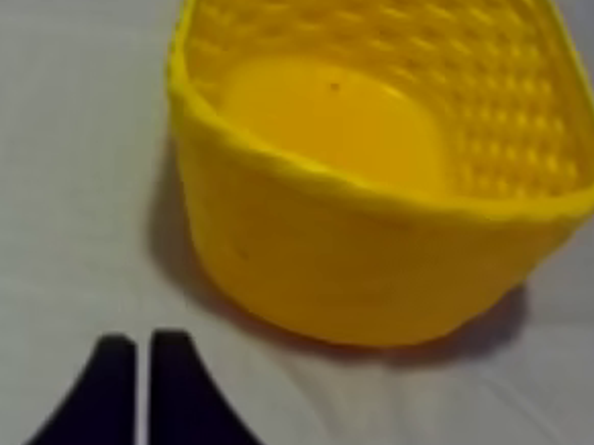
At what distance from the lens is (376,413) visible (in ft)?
1.048

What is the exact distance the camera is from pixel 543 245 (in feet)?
0.947

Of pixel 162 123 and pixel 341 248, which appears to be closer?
pixel 341 248

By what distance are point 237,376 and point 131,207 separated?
3.73 inches

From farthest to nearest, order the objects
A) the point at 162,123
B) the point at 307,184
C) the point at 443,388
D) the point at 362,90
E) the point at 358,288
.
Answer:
the point at 362,90 > the point at 162,123 > the point at 443,388 > the point at 358,288 > the point at 307,184

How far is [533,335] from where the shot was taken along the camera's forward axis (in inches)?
14.68

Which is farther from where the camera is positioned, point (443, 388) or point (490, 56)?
point (490, 56)

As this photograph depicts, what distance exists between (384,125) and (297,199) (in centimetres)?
19.2

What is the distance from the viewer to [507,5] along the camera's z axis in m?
0.402

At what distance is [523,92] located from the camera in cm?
38.4

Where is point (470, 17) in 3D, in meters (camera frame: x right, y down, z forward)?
(0.097, -0.111, 0.420)

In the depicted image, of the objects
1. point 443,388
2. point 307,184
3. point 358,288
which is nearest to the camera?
point 307,184

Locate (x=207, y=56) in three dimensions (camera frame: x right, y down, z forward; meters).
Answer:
(-0.042, -0.080, 0.372)

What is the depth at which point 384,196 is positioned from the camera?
0.250 meters

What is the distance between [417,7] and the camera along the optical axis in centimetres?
43.1

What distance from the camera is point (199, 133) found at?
25.8cm

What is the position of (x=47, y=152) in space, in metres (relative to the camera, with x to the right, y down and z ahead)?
(-0.117, -0.033, 0.360)

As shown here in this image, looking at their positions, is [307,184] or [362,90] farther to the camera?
[362,90]

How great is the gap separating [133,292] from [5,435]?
0.084 m

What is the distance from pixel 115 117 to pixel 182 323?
124 millimetres

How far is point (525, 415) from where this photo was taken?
0.340 m

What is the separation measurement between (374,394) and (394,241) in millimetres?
87

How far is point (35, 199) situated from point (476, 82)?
9.43 inches
